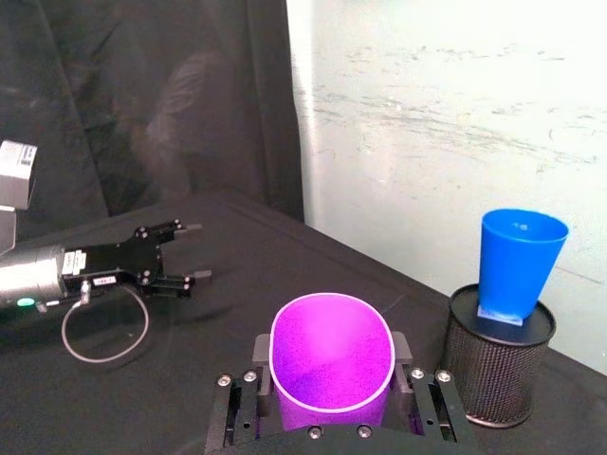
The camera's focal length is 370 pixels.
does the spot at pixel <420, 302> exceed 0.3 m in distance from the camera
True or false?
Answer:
true
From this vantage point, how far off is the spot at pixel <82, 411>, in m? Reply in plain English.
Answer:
The distance from the camera to the spot at pixel <82, 411> is 0.365 m.
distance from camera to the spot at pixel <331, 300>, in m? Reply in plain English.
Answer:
Measured from the camera, the spot at pixel <331, 300> is 0.164 m away.
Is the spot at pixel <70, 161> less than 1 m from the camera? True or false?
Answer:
true
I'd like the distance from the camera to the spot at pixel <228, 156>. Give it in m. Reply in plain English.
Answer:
The depth of the spot at pixel <228, 156> is 0.907 m.
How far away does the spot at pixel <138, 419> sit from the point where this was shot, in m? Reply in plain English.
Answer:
Measured from the camera, the spot at pixel <138, 419> is 0.355 m away.
